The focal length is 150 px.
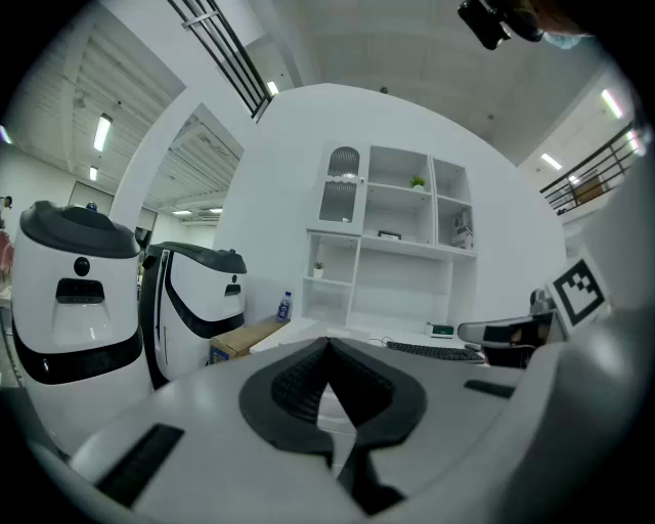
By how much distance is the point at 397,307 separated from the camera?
0.969 metres

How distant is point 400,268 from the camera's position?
0.999 meters

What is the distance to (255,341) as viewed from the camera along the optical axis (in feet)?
2.043

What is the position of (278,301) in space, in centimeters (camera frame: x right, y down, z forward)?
(-37.0, 30.8, 115.2)

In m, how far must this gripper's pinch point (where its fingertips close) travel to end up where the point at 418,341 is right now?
0.865

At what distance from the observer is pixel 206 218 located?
4304mm

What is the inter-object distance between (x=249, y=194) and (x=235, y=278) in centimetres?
90.5

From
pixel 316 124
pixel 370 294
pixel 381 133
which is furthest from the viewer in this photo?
pixel 316 124

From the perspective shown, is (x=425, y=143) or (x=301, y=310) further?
(x=425, y=143)

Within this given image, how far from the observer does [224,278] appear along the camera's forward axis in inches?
31.77

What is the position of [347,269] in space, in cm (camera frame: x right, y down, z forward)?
(14.1, 5.3, 103.5)

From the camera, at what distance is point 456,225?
0.823 metres

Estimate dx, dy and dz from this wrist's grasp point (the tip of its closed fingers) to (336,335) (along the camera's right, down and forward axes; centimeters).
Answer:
(2.8, 21.8, 42.8)

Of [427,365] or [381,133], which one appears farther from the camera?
[381,133]

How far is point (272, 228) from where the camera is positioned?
1.242 m

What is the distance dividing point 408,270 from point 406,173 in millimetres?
737

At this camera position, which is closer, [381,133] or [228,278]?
[228,278]

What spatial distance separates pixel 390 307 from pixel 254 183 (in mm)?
1635

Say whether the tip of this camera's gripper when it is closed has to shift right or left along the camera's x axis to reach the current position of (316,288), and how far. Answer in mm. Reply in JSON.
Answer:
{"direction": "left", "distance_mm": 78}

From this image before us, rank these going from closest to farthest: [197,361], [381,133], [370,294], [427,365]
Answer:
[427,365]
[197,361]
[370,294]
[381,133]

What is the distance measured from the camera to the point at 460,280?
802mm

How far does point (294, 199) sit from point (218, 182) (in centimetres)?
276.4

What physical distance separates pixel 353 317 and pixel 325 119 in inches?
77.23

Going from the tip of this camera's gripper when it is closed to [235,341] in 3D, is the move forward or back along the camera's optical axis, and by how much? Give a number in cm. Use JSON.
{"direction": "forward", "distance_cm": 45.6}

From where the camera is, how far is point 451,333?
29.96 inches

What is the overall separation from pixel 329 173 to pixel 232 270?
2.750 feet

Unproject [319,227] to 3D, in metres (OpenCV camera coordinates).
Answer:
(-0.036, -0.181, 0.803)
